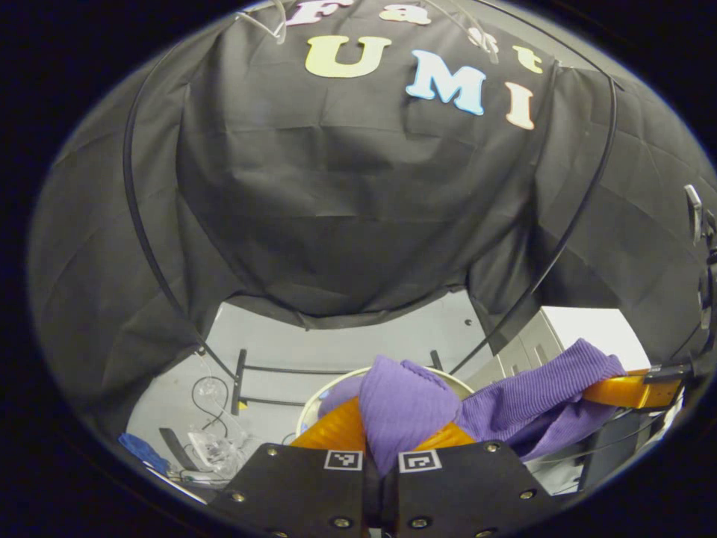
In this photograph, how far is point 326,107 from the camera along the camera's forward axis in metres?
0.615

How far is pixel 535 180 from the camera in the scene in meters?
0.899

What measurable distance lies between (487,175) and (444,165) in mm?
232

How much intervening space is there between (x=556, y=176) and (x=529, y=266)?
58.1 centimetres

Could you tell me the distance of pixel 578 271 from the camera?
750 millimetres

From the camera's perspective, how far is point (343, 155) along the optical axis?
726 millimetres

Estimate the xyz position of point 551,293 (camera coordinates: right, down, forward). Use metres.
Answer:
(0.976, 0.139, 0.916)

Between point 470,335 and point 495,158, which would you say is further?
point 470,335

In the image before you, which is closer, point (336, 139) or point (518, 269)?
point (336, 139)

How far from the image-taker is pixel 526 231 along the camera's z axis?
1.046m

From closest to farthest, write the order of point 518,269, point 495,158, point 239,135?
1. point 239,135
2. point 495,158
3. point 518,269

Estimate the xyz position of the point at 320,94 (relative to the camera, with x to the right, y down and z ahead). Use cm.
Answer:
(-14.2, -66.0, 58.6)

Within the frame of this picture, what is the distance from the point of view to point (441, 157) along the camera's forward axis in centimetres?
76.7

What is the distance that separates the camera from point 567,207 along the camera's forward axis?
0.765 meters

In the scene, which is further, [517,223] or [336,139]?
[517,223]

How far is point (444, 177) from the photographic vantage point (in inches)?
32.37

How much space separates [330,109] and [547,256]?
1.219 metres

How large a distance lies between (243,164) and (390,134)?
20.67 inches

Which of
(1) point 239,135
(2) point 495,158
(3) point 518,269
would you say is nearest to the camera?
(1) point 239,135

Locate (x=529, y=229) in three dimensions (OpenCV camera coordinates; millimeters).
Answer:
(922, -252, 1034)

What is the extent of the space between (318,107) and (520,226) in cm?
114.7

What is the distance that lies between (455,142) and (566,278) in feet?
2.882

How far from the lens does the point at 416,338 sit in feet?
3.971
